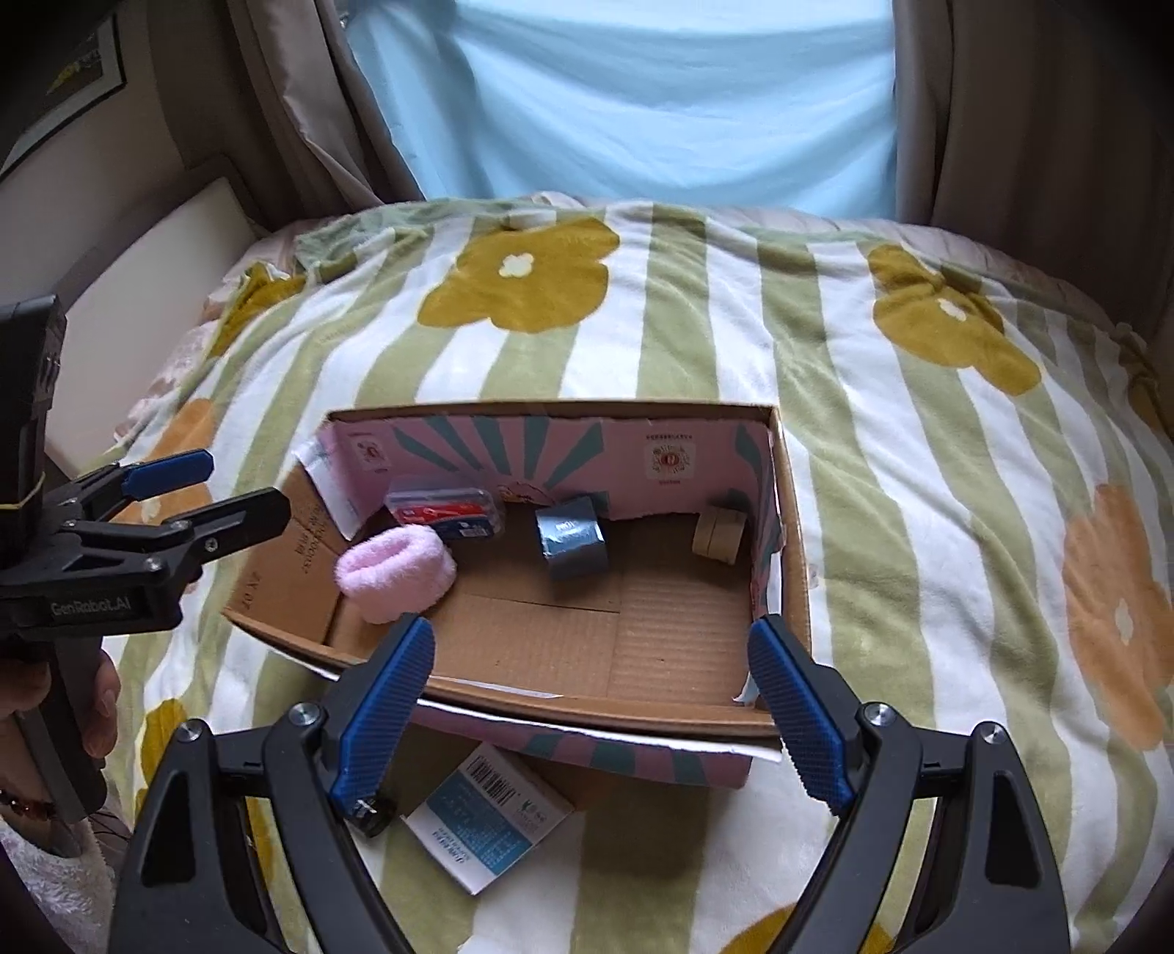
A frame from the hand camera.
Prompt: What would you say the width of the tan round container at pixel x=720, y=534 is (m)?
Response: around 0.030 m

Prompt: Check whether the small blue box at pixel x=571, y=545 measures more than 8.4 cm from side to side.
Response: no

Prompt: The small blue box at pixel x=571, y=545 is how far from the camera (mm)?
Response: around 280 mm

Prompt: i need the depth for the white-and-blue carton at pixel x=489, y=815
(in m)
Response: around 0.211 m

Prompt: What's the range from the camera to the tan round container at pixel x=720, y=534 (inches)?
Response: around 10.7 in

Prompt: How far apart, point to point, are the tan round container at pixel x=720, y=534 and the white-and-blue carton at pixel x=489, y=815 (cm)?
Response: around 22.2 cm

